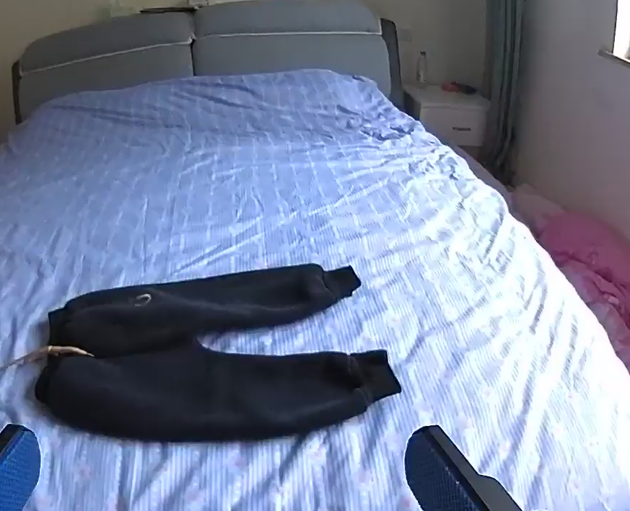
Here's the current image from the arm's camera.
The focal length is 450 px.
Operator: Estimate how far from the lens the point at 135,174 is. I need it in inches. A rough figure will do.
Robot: 45 inches
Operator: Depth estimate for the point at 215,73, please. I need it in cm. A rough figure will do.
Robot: 189 centimeters
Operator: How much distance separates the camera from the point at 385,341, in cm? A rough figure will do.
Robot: 68 centimeters
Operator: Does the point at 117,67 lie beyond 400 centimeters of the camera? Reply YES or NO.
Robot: NO
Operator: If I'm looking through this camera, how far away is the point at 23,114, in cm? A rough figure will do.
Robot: 180 centimeters
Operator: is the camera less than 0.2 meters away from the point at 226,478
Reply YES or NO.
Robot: NO
